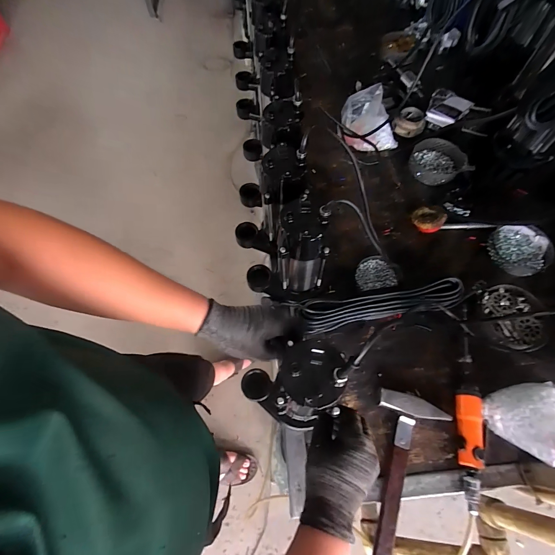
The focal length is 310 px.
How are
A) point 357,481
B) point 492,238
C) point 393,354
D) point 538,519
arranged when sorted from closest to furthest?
1. point 357,481
2. point 538,519
3. point 393,354
4. point 492,238

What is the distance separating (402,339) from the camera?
65.5 centimetres

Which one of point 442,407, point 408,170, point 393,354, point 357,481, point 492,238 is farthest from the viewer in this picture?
point 408,170

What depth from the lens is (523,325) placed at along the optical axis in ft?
2.12

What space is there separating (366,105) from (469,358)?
67.9 cm

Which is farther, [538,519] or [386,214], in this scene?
[386,214]

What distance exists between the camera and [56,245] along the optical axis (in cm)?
34.3

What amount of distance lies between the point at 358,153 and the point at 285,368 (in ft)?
2.30

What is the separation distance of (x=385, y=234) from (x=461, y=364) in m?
0.34

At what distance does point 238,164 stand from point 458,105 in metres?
1.36

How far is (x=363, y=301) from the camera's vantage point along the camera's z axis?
62.4 centimetres

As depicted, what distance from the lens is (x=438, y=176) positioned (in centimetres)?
83.8

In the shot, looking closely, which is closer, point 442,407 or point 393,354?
point 442,407

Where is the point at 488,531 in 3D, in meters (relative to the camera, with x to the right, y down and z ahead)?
(0.357, 0.430, 0.523)

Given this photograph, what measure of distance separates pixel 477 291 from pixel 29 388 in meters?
0.77

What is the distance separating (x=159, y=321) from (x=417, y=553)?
62.4 centimetres

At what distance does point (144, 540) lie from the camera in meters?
0.24

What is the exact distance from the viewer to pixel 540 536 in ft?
1.41

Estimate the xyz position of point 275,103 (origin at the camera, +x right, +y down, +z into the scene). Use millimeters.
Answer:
(-4, -349, 619)

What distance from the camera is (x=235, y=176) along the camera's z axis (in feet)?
6.60

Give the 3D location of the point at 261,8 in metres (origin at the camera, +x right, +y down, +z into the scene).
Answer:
(-0.043, -0.713, 0.821)

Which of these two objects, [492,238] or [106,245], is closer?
[106,245]

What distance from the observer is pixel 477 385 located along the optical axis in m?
0.59
